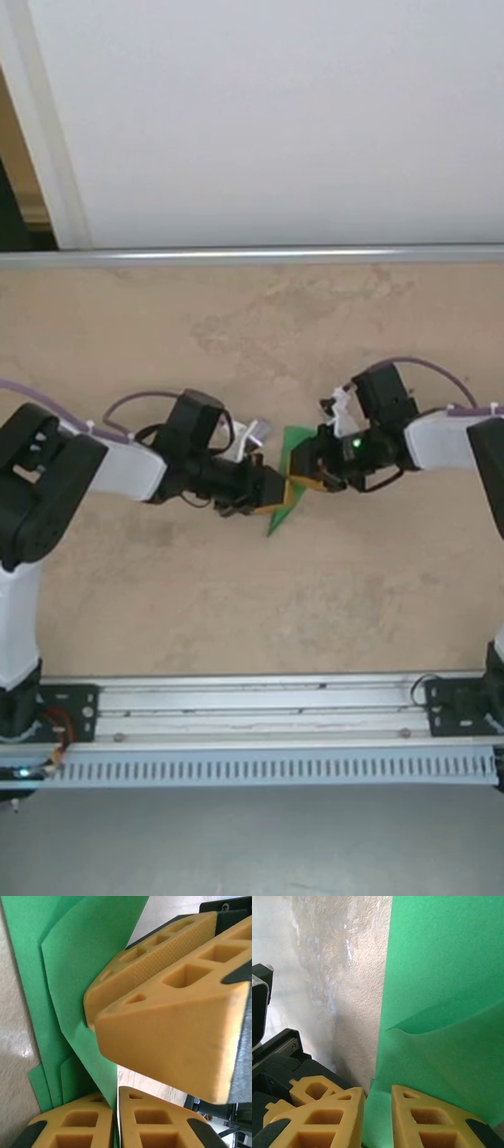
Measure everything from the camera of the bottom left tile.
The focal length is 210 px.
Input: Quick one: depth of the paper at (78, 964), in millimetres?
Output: 71 millimetres
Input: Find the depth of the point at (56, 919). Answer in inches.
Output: 2.5 inches
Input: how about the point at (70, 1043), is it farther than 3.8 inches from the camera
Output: no
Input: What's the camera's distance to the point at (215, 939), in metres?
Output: 0.065 metres
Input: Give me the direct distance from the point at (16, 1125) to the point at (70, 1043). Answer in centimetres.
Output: 3.0 centimetres
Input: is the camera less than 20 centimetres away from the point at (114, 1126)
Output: yes
